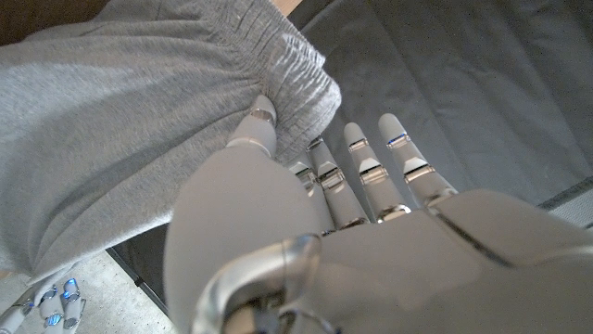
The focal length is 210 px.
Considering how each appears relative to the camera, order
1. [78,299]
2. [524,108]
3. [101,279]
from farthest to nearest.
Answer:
[101,279] → [524,108] → [78,299]

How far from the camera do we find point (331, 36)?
0.56 meters

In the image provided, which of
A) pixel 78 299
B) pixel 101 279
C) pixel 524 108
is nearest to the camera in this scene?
pixel 78 299

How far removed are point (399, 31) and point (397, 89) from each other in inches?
5.31

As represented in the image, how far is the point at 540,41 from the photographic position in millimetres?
509

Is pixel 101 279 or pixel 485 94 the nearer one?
pixel 485 94

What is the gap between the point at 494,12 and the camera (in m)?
0.51

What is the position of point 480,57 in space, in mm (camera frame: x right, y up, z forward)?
(471, 281, 529)

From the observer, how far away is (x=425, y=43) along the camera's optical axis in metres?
0.54

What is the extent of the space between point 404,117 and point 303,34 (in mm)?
349

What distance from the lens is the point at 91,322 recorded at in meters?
0.71

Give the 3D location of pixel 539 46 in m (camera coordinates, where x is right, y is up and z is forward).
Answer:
(0.601, 0.296, 0.510)

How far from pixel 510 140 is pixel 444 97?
0.20 meters

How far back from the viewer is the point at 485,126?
55.0cm

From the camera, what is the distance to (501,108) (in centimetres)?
53.9

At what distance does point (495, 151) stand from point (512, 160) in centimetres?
5.1

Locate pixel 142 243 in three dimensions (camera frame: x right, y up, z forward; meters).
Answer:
(-0.571, -0.225, 0.757)

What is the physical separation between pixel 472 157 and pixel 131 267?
1200mm

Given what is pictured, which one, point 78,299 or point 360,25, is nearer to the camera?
point 78,299

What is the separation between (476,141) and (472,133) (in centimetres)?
2.5

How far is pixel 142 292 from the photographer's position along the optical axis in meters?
0.82

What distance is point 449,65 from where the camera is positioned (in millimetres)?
539
